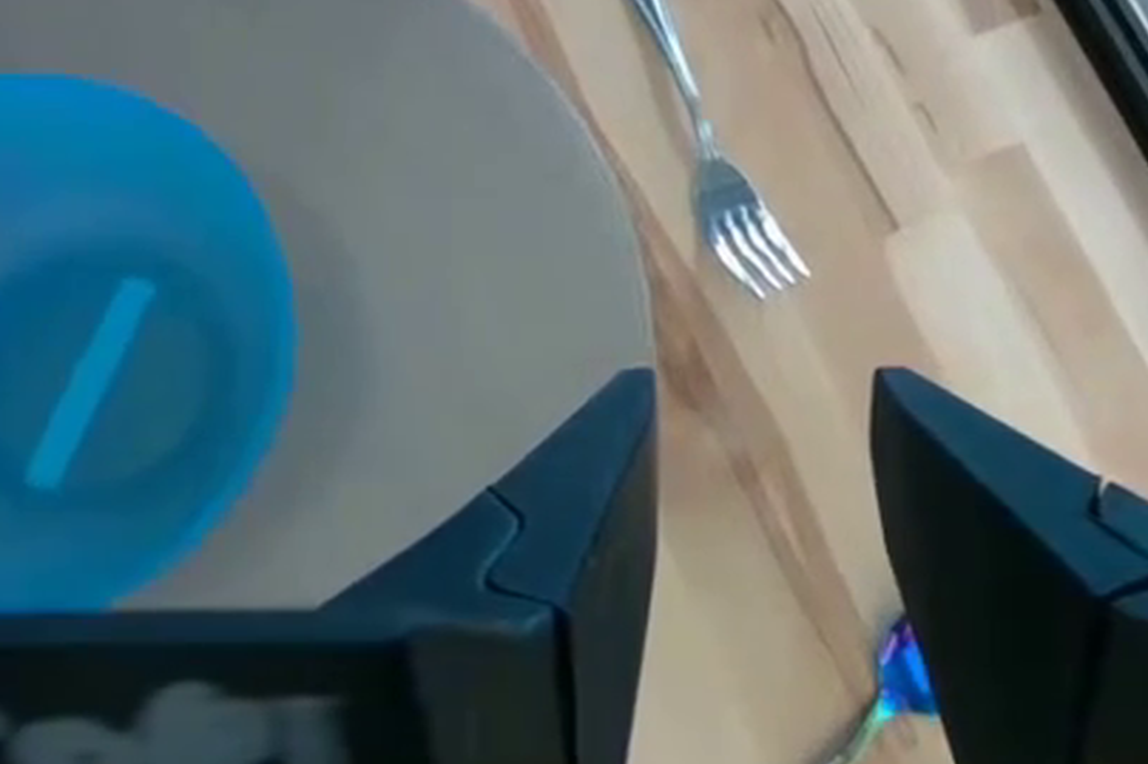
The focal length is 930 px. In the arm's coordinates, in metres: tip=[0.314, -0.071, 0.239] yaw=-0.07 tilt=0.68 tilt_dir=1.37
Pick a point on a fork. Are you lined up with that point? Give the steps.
Fork: at (700, 117)
Spot straight below the gripper: (652, 512)
Gap right in the image ≈ 0.018 m
Gap up in the image ≈ 0.162 m
Image right, in the arm's axes = (cos(yaw), sin(yaw)) = (cos(-0.07), sin(-0.07)) = (0.998, -0.070)
Image up, in the arm's axes = (-sin(yaw), cos(yaw)) = (0.070, 0.998)
Move = gap right × image right + gap up × image up = 0.018 × (0.998, -0.070) + 0.162 × (0.070, 0.998) = (0.029, 0.160) m
Target = tip + move = (0.314, -0.071) + (0.029, 0.160) = (0.343, 0.089) m
Length of the move = √(0.029² + 0.160²) = 0.163 m
Lined up (within 0.02 m)? 0.163 ≥ 0.02, so no
